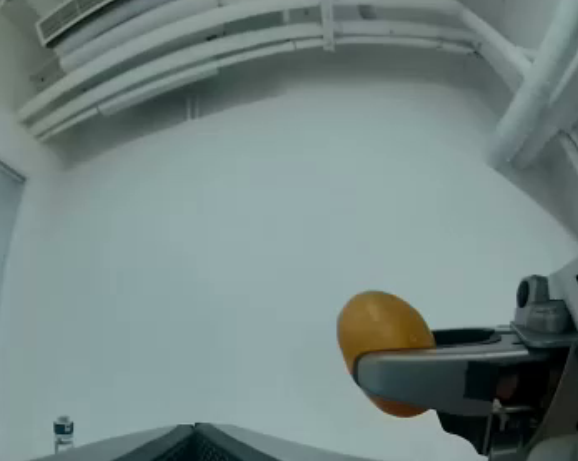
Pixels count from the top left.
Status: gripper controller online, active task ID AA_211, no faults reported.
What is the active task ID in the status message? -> The active task ID is AA_211.
What's the distance from my viewpoint to the fruit located at (383, 342) (m)? -> 0.151 m
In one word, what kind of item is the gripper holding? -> Fruit
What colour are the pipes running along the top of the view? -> White
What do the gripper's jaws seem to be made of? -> Grey metal or plastic
Tell me how far into the scene pixel (57, 411) sits, measured from the camera. Answer in m. -> 0.694 m
